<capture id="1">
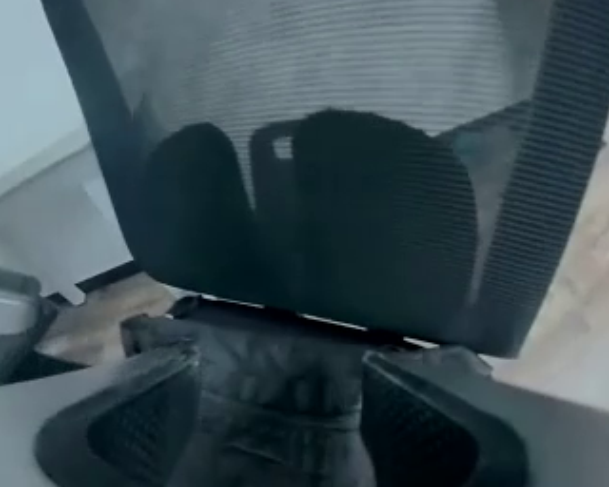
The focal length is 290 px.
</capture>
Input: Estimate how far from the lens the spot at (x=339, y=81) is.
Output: 0.171m
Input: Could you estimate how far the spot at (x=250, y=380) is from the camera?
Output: 0.325m
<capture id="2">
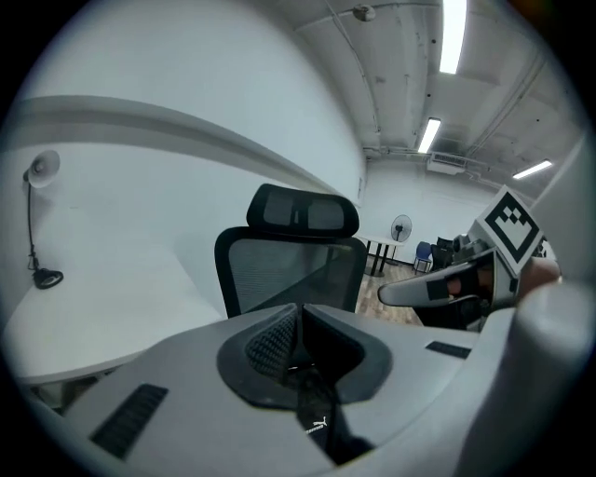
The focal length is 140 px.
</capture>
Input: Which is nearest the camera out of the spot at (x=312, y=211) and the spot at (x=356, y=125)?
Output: The spot at (x=312, y=211)
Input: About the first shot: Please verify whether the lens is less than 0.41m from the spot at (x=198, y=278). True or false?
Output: True
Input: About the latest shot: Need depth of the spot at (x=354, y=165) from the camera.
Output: 2.490m
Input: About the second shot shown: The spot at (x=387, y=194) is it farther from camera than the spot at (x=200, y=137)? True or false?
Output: True
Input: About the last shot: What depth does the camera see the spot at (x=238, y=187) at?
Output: 0.890m
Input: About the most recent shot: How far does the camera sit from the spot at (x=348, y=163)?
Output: 2.234m
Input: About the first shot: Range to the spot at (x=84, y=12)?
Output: 0.196m
